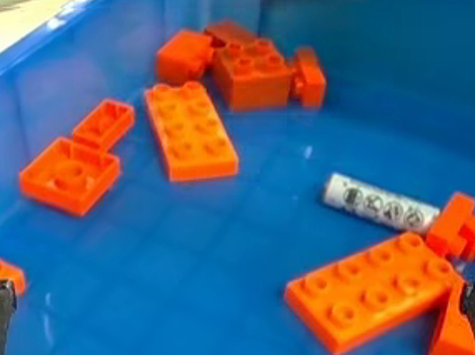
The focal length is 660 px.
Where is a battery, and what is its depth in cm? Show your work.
Location: (355, 197)
Opposite edges: (325, 186), (430, 223)
Apparent size = sqrt((430 - 325)**2 + (223 - 186)**2) = 111 px
Actual size ~ 4.4 cm
Depth = focal length * actual size / apparent size = 660 * 4.4 / 111 = 26.2 cm
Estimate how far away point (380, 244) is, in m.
0.25
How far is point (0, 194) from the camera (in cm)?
25.6
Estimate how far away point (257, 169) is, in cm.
29.4
